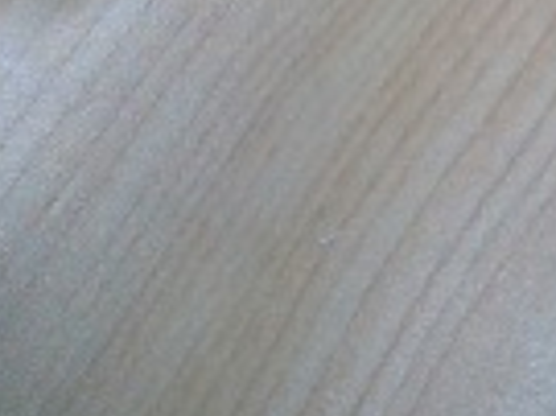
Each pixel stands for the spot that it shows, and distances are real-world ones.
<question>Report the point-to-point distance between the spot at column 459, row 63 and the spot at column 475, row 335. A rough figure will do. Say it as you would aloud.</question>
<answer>three centimetres</answer>
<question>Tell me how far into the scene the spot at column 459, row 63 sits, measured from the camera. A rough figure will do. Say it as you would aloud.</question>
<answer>eleven centimetres</answer>
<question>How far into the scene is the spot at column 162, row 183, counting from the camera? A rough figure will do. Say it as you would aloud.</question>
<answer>ten centimetres</answer>
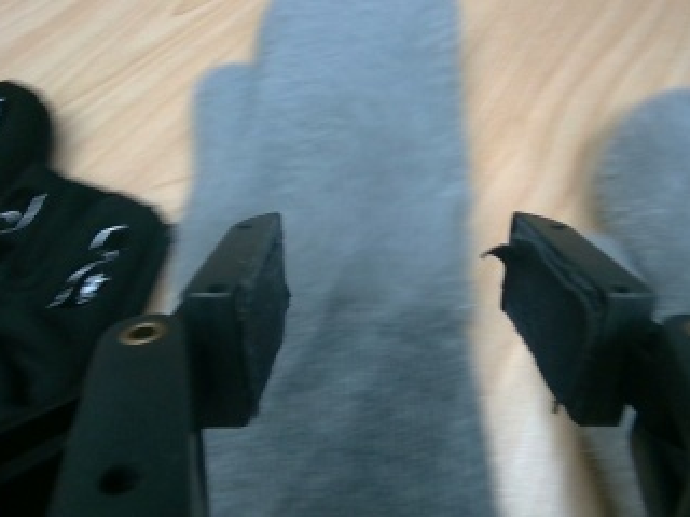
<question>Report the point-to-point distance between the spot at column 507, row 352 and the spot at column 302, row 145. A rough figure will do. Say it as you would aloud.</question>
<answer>eleven centimetres</answer>
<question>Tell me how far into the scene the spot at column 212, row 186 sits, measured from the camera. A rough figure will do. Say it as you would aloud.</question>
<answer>seventeen centimetres</answer>
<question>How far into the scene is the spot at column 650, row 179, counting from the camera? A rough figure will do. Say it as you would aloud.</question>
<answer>fifteen centimetres</answer>
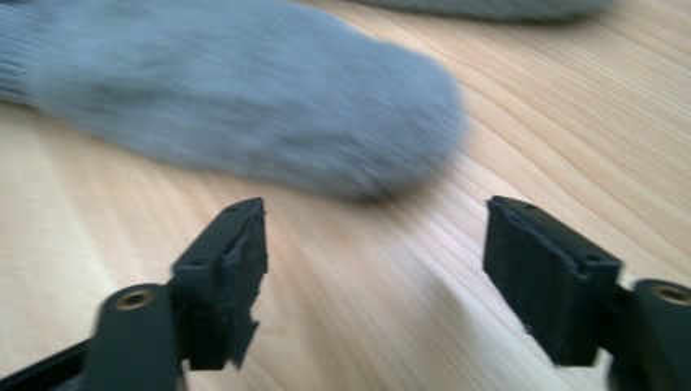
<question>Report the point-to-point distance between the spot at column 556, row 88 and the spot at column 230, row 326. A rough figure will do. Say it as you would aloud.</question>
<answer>seventeen centimetres</answer>
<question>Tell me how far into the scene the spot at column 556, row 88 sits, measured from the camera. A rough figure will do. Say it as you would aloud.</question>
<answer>sixteen centimetres</answer>
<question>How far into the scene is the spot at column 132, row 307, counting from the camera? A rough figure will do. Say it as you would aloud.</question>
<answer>six centimetres</answer>
